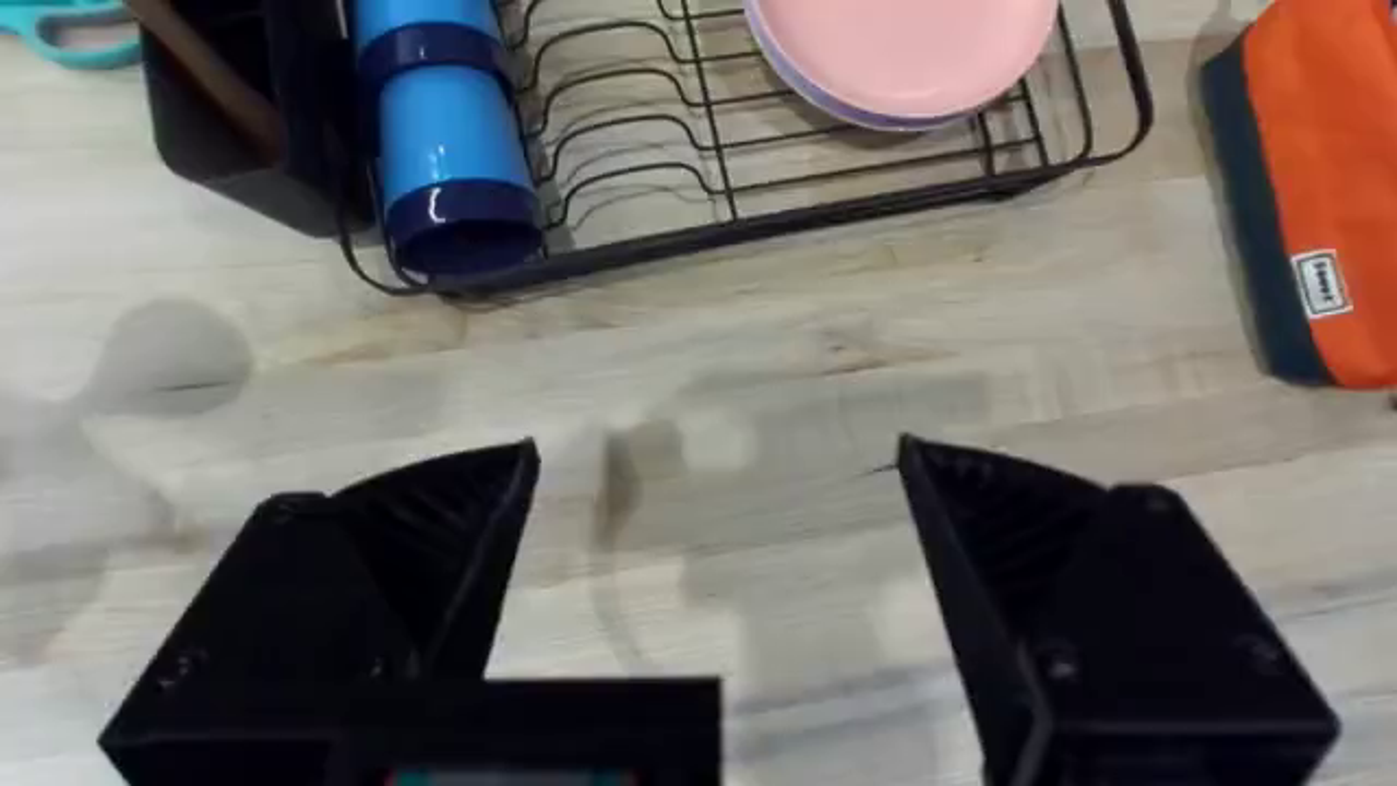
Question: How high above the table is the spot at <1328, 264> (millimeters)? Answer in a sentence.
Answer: Relative to the table, the height of the spot at <1328, 264> is 51 millimeters.

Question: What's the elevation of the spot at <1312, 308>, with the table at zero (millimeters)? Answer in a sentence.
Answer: Measured up from the table, the spot at <1312, 308> is at 37 millimeters.

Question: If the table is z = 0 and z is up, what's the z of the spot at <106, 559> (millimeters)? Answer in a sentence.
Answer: The spot at <106, 559> is 0 millimeters above the table.

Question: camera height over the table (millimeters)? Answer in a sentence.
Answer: The camera is 456 millimeters above the table.

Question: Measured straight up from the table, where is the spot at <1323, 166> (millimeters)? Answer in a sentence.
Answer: Measured up from the table, the spot at <1323, 166> is at 60 millimeters.

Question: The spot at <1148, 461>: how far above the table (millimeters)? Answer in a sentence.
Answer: Measured up from the table, the spot at <1148, 461> is at 0 millimeters.

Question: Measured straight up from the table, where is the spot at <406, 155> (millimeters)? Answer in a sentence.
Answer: Relative to the table, the height of the spot at <406, 155> is 89 millimeters.

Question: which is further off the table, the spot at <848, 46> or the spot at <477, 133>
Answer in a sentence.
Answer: Of the spot at <848, 46> and the spot at <477, 133>, the spot at <477, 133> is higher.

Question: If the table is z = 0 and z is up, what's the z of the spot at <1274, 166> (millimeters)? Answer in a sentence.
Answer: Measured up from the table, the spot at <1274, 166> is at 37 millimeters.

